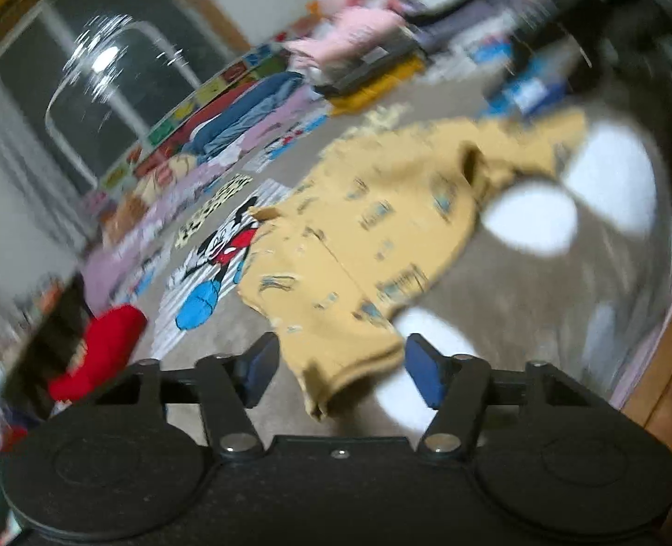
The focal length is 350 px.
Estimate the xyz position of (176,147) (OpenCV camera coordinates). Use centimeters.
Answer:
(-83.6, -64.6, 159.3)

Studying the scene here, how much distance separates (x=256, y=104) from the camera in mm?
1311

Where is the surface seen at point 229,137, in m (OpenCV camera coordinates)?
(-0.436, -0.548, 1.293)

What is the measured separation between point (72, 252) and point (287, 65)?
154.9 centimetres

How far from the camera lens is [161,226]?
124.0 centimetres

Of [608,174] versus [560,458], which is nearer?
[560,458]

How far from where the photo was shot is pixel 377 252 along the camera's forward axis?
23.4cm

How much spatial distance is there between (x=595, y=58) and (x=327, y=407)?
1.143ft

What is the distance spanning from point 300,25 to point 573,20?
1.93 metres

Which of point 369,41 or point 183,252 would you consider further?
point 183,252

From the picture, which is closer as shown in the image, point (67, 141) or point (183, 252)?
point (183, 252)

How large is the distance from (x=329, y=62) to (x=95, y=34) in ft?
5.79

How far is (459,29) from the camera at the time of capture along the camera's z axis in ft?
1.83

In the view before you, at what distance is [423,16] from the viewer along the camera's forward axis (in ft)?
1.84

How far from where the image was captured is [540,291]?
150 mm

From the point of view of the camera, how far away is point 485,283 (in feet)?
0.58

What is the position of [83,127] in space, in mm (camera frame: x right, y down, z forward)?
(-1362, -762, 1374)

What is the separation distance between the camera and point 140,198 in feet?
4.28

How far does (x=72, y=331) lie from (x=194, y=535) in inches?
87.88

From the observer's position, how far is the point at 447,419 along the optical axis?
67 mm

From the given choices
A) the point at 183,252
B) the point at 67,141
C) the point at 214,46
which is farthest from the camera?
the point at 214,46

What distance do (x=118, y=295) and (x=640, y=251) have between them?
46.65 inches

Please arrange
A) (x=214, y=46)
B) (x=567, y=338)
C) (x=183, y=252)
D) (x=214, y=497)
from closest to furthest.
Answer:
1. (x=214, y=497)
2. (x=567, y=338)
3. (x=183, y=252)
4. (x=214, y=46)
